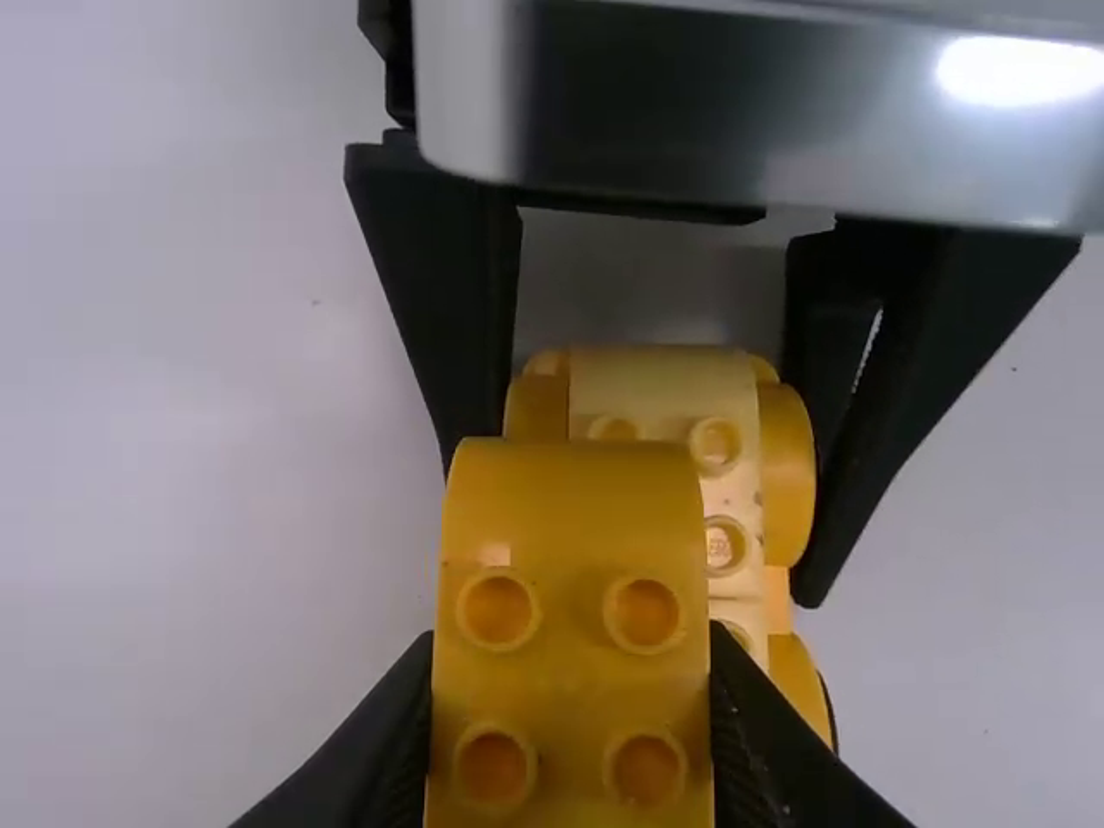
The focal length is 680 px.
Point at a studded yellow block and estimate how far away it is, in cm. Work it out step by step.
Location: (573, 639)
Opposite edges: (437, 633), (706, 633)
Span in pixels = 706 - 437 = 269 px
True span: about 3.0 cm
Depth = focal length * true span / span in pixels = 680 * 3.0 / 269 = 7.6 cm
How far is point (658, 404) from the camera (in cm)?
10.8
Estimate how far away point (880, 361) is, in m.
0.106
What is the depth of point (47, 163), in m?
0.169
